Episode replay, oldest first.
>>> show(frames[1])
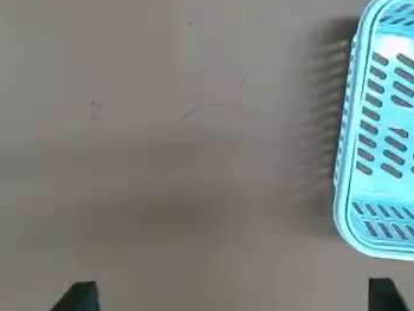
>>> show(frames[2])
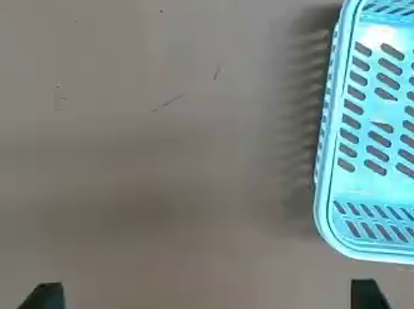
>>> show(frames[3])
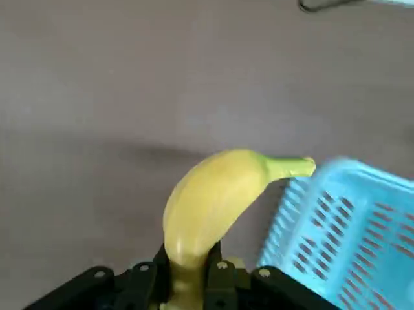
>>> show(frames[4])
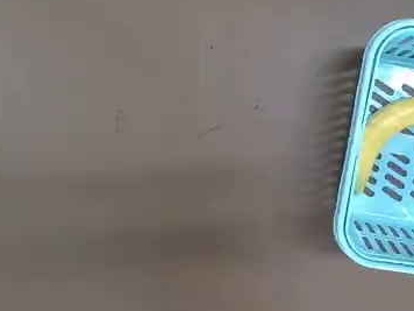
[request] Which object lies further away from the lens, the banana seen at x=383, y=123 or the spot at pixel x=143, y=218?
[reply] the spot at pixel x=143, y=218
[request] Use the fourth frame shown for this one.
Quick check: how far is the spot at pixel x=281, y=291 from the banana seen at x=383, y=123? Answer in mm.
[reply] approx. 284 millimetres
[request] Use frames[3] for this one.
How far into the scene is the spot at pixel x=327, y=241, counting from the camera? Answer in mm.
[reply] approx. 467 millimetres
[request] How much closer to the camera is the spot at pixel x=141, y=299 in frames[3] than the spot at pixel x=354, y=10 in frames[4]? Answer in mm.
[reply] 515 millimetres
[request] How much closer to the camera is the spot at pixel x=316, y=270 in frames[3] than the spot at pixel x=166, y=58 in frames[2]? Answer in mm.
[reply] 114 millimetres
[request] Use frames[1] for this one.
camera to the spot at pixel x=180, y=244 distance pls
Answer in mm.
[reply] approx. 632 millimetres
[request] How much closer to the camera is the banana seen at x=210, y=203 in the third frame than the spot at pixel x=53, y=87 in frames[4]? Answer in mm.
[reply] 541 millimetres
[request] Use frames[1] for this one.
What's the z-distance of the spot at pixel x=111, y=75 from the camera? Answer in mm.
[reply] approx. 603 millimetres
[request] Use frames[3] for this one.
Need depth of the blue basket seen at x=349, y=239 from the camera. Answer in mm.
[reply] approx. 463 millimetres
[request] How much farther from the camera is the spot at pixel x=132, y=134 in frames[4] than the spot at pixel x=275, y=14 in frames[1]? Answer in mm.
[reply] 88 millimetres
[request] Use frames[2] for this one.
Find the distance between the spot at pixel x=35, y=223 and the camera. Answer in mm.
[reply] approx. 630 millimetres
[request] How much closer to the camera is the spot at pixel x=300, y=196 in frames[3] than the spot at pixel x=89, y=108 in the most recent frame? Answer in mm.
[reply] 331 millimetres
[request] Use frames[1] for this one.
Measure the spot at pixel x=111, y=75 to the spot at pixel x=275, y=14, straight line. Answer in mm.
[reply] approx. 224 millimetres
